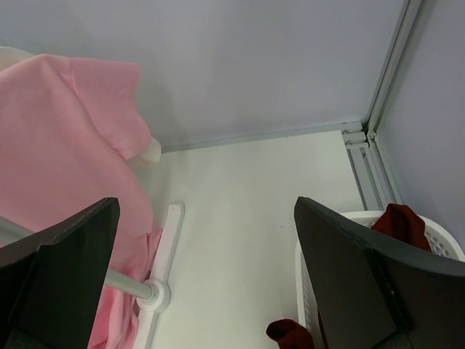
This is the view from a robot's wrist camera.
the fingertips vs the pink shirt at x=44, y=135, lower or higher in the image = lower
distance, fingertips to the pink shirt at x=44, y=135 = 0.275 m
